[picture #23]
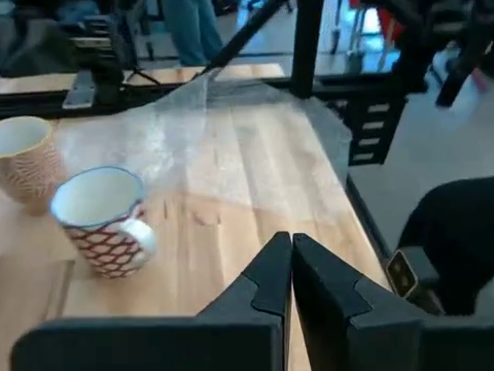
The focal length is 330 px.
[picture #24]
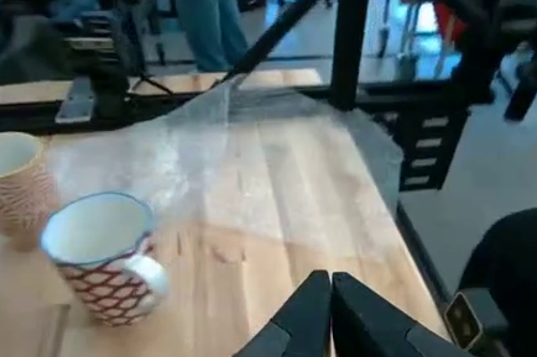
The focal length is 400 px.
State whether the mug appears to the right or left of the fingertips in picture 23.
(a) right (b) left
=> b
